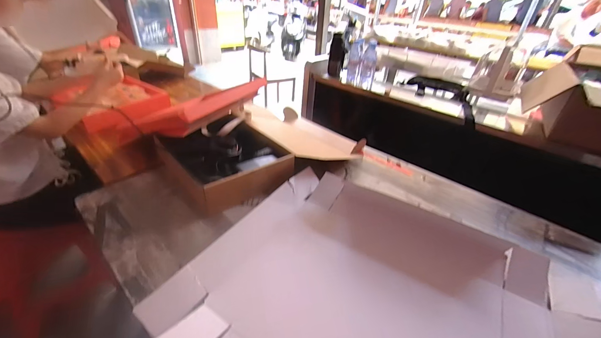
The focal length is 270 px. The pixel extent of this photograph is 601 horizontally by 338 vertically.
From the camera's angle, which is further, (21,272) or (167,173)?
(21,272)

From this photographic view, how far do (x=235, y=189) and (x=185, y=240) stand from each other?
154mm

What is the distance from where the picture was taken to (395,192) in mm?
773

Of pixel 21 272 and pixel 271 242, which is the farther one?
pixel 21 272

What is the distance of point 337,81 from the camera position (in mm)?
1470

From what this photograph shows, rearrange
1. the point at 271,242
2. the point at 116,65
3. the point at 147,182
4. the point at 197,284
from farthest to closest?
the point at 116,65
the point at 147,182
the point at 271,242
the point at 197,284

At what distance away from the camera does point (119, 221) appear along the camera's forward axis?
0.624m

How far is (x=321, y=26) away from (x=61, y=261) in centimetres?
253.9

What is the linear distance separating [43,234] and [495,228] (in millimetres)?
1637

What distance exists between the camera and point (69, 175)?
1043 mm

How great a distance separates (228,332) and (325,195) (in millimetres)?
377

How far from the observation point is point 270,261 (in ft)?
1.826

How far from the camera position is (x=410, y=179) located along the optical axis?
793mm

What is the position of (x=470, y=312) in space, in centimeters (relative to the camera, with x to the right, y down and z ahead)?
(29.7, 25.0, 47.8)

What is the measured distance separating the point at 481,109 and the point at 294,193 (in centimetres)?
124.9

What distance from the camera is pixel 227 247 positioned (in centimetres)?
53.3

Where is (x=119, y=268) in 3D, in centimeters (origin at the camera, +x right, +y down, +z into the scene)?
(-34.2, 18.8, 51.6)

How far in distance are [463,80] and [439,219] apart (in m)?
1.616

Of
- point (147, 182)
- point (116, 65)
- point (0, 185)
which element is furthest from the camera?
point (116, 65)

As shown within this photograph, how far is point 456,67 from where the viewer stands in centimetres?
166.8

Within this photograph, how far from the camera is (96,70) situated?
103.6 centimetres

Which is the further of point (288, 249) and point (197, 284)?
point (288, 249)

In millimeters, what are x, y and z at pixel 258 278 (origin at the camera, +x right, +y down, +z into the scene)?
(-84, 216, 538)
